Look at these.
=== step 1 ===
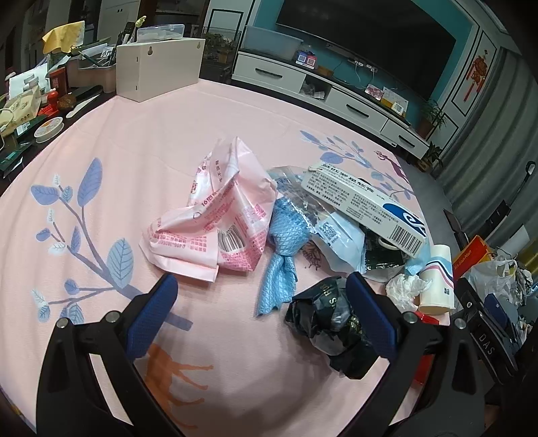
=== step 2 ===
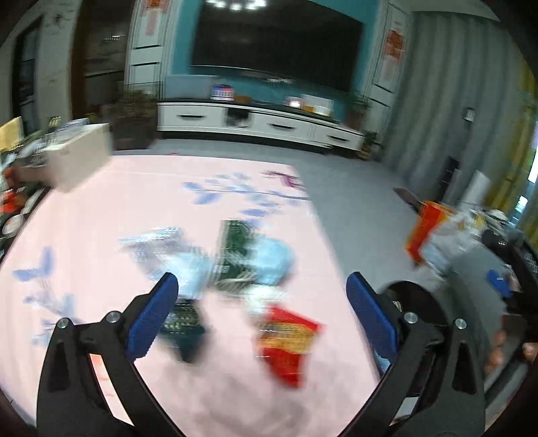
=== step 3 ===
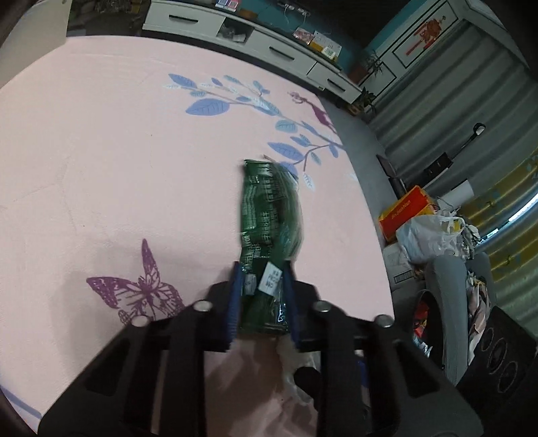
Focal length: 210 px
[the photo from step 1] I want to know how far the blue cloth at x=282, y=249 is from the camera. I'd estimate 0.166 metres.
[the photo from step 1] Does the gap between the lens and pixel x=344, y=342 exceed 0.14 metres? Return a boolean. false
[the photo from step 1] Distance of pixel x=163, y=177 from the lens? It's about 0.204 metres away.
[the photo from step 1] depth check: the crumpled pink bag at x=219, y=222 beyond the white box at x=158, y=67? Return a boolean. false
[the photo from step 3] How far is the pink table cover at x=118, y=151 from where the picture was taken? Roughly 0.120 metres from the viewpoint.
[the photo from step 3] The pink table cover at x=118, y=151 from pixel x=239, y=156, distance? 0.102 metres
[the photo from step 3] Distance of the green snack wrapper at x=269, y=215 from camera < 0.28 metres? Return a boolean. true
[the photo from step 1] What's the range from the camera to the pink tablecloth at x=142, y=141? I'd estimate 0.232 metres.
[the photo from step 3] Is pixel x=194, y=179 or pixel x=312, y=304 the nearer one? Pixel x=312, y=304, I think.
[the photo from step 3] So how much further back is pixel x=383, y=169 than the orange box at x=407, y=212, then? Something like 0.706 metres.
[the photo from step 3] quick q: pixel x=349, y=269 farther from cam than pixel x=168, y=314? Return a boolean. true
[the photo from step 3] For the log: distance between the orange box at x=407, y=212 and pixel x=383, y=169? I get 0.880 metres.
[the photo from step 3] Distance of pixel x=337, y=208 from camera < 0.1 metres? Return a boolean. false
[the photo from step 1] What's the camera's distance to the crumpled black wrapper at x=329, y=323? Looks like 0.107 metres.
